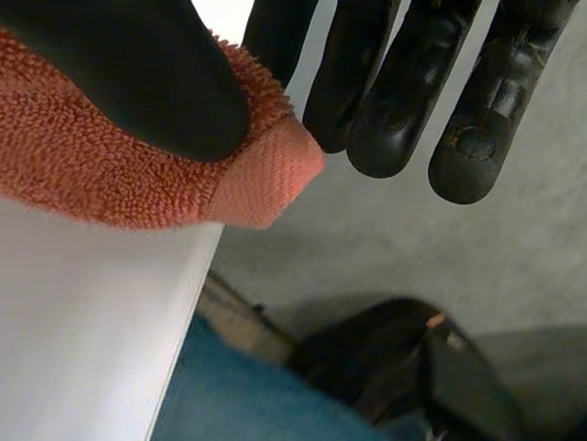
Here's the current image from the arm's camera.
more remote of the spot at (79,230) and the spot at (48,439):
the spot at (79,230)
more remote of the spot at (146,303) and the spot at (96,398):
the spot at (146,303)
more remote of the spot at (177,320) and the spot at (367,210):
the spot at (367,210)
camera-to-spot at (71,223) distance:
18.6cm
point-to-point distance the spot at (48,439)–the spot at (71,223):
7.1cm
